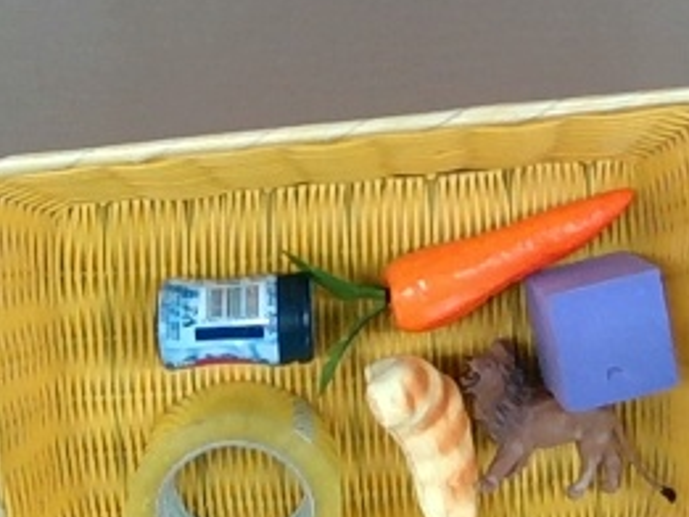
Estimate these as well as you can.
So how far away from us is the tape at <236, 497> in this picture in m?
~0.591 m

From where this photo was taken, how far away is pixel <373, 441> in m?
~0.581 m

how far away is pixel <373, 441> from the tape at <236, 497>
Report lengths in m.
~0.085 m

